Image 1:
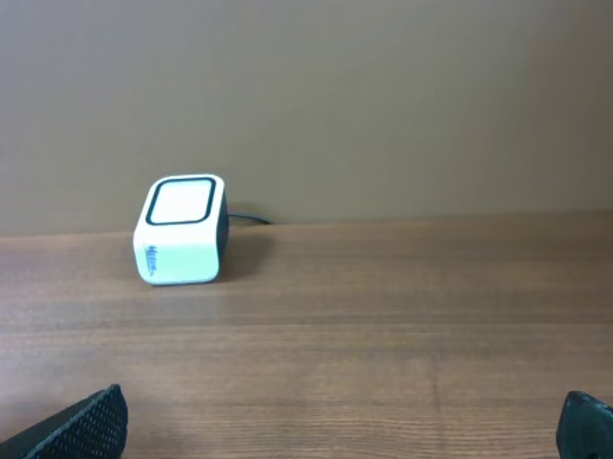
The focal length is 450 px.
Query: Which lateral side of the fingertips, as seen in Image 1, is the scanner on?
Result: left
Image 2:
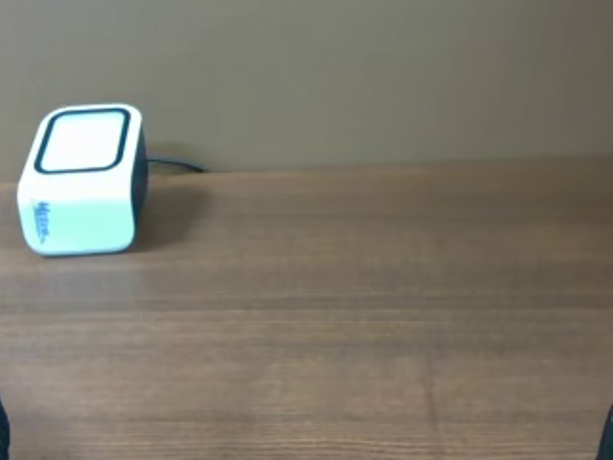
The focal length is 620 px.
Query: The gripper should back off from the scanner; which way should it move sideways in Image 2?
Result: right
